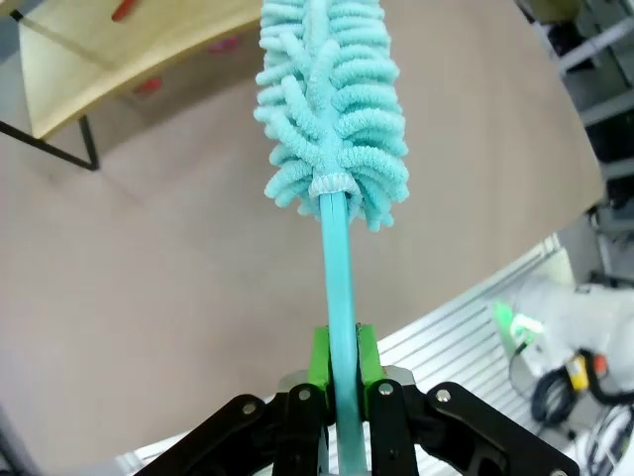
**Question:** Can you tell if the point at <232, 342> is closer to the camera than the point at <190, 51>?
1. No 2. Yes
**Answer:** 1.

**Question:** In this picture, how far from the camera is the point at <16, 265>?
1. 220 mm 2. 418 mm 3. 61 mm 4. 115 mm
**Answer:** 2.

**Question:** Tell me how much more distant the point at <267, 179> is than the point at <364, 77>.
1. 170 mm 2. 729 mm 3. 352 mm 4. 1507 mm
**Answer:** 3.

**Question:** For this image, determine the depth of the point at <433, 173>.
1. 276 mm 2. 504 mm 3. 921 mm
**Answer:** 2.

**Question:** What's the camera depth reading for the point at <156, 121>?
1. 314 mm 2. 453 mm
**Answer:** 2.

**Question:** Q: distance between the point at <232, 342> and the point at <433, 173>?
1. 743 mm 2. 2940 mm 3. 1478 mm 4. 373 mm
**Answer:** 4.

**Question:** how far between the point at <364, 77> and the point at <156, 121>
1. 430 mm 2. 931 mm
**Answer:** 1.

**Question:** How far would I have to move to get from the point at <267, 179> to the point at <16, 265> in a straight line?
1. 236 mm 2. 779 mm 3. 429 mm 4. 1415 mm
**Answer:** 3.

